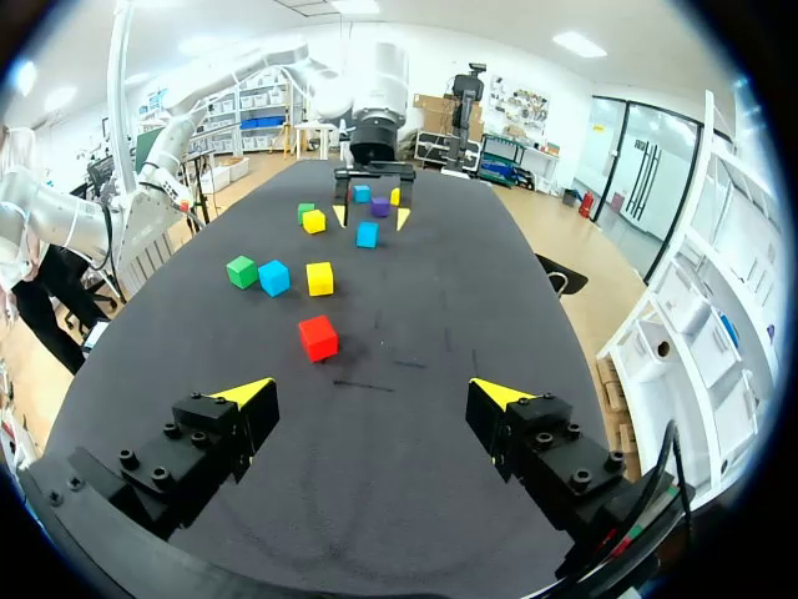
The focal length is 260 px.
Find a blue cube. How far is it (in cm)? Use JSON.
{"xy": [276, 280], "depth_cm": 30.9}
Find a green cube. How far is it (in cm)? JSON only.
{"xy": [242, 271], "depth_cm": 30.9}
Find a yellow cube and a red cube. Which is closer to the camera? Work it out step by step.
Yellow cube: at (319, 273), depth: about 31.7 cm
Red cube: at (319, 337), depth: about 24.4 cm
Depths: 24.4 < 31.7
Closer: red cube
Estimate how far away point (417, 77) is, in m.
3.162
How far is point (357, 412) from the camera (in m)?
0.220
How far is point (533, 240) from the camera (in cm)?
228.5
